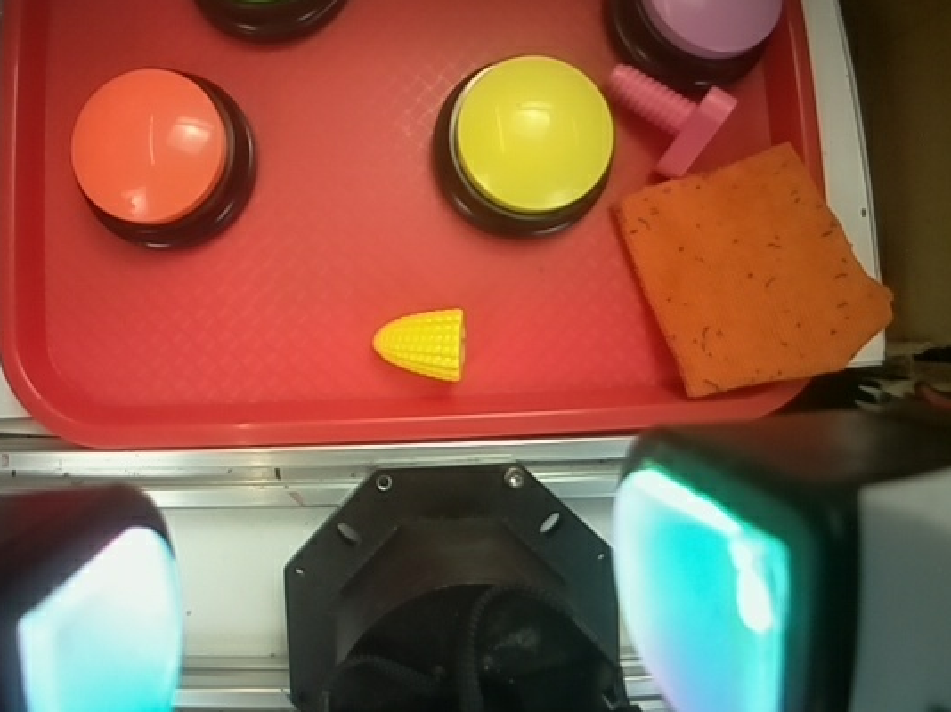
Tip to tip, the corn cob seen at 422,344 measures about 0.04 meters.
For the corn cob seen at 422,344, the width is 0.03 meters.
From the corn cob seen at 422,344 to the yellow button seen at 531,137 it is 0.10 meters.
